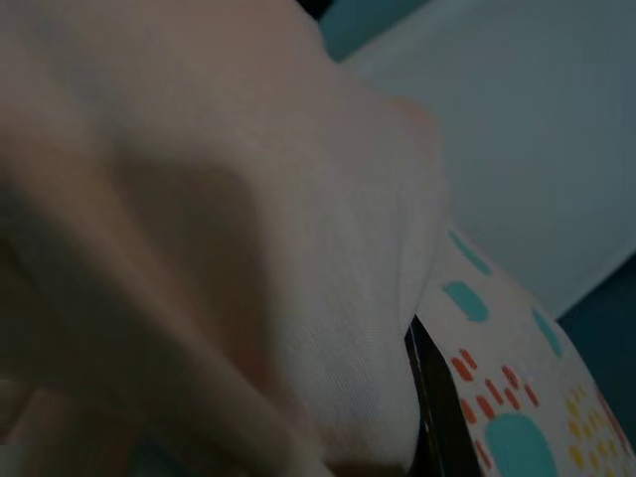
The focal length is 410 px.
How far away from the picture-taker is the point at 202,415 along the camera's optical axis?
6.3 centimetres

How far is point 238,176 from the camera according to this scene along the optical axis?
64 mm

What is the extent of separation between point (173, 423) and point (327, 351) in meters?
0.028

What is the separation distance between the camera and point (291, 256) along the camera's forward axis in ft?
0.206

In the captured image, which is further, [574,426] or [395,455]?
[574,426]

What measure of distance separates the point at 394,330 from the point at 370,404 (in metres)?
0.013

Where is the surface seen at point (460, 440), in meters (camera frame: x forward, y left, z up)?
(0.067, -0.023, -0.034)

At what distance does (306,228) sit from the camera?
64 mm

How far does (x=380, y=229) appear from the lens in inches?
2.76

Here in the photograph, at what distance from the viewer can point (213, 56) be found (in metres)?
0.069

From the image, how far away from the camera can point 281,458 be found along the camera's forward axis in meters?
0.062

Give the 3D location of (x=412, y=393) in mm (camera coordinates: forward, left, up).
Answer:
(70, -16, -27)

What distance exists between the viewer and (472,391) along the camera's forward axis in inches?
4.43

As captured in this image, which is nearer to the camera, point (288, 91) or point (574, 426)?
point (288, 91)

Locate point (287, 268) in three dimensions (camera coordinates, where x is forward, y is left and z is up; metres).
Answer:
(0.063, 0.005, -0.005)

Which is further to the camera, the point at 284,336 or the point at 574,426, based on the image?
the point at 574,426

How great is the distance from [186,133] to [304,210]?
23mm

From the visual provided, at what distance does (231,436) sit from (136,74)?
0.200ft

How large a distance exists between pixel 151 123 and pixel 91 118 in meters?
0.010

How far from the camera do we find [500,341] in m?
0.128
